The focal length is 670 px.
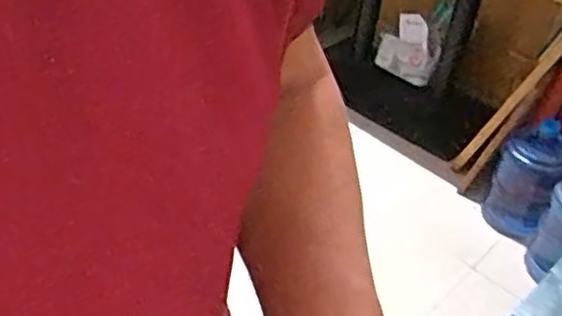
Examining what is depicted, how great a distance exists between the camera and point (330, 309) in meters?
0.368

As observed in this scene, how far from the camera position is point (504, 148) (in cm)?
192.9

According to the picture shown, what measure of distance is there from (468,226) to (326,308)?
1.728 metres

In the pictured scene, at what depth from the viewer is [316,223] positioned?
383 mm

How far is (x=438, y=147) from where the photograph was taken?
226.3 centimetres

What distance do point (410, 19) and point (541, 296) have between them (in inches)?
63.54

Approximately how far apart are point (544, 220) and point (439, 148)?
551 millimetres

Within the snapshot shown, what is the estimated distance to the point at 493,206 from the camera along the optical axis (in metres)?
1.959

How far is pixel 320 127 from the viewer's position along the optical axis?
40.5 cm

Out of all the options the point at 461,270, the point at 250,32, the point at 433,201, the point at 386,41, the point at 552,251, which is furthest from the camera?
the point at 386,41

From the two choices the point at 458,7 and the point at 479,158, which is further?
the point at 458,7

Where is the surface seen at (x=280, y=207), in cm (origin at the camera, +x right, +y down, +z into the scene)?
(0.0, 2.9, 39.2)

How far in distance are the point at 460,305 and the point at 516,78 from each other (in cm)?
79.1

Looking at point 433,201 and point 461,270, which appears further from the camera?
point 433,201

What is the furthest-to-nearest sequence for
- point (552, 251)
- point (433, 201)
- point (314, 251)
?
1. point (433, 201)
2. point (552, 251)
3. point (314, 251)

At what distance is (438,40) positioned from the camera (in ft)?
7.542

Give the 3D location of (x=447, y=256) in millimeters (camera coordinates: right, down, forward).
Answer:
(495, 294, 1990)

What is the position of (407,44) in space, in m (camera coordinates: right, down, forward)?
(0.433, -0.387, 2.309)

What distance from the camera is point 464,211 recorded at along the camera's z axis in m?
2.041

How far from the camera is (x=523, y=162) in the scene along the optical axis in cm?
187.7

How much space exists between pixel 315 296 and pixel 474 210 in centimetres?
174.1

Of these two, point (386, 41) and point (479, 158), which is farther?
point (386, 41)

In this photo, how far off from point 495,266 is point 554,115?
0.444 m
